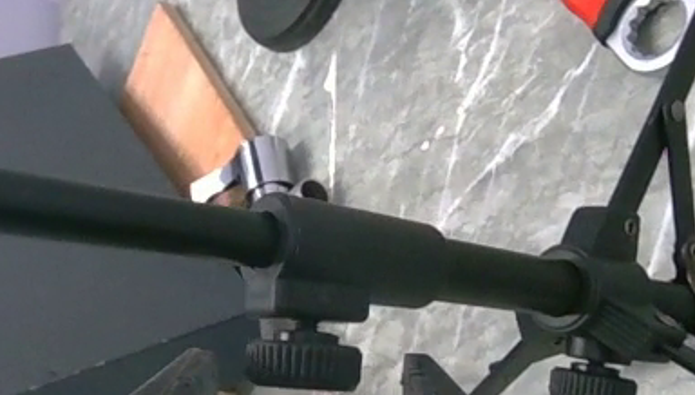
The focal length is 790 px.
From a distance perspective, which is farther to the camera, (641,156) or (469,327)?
(469,327)

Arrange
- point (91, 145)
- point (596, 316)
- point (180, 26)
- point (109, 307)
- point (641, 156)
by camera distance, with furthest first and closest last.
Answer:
point (180, 26), point (91, 145), point (109, 307), point (641, 156), point (596, 316)

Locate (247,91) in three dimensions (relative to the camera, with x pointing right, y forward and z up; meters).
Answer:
(-0.063, 0.497, 0.065)

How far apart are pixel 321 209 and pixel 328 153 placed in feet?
0.878

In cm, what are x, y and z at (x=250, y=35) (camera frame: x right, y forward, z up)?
(-5.8, 47.5, 9.5)

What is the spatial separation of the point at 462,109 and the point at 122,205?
9.23 inches

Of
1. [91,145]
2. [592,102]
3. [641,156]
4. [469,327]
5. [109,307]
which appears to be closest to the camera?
[641,156]

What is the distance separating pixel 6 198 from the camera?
4.50 inches

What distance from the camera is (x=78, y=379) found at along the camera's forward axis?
1.129 ft

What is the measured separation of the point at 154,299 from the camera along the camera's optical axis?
1.264ft

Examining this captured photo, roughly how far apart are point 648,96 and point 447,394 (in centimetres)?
18.6

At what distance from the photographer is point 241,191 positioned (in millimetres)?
442

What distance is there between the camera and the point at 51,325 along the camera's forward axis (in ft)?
1.217

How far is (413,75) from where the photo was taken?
370 mm

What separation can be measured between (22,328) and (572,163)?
26.2 cm

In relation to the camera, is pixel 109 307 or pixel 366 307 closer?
pixel 366 307

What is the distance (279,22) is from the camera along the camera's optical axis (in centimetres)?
44.9

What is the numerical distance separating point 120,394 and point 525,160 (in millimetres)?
210

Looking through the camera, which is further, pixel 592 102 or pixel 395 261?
pixel 592 102

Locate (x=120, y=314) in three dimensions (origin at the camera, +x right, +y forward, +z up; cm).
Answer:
(-11.1, 37.7, -5.7)

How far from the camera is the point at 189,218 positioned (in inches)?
5.20

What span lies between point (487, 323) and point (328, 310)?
172 millimetres

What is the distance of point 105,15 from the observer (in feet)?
2.461
